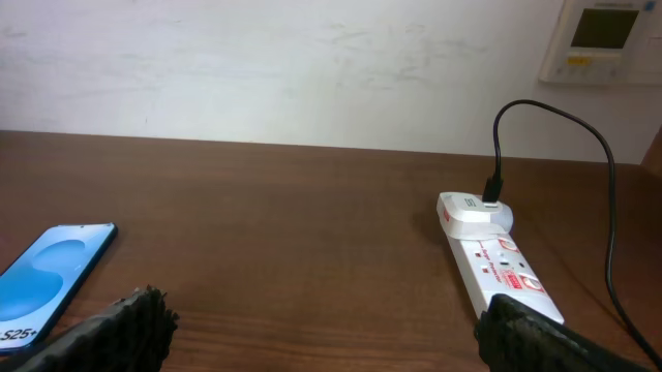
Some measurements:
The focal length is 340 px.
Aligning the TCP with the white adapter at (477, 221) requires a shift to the right.
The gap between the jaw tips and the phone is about 0.34 m.
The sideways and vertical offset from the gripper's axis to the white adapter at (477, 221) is 0.15 m to the right and 0.11 m down.
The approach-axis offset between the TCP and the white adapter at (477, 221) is 0.23 m.
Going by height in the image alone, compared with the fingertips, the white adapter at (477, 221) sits higher.
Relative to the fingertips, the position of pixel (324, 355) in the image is lower.
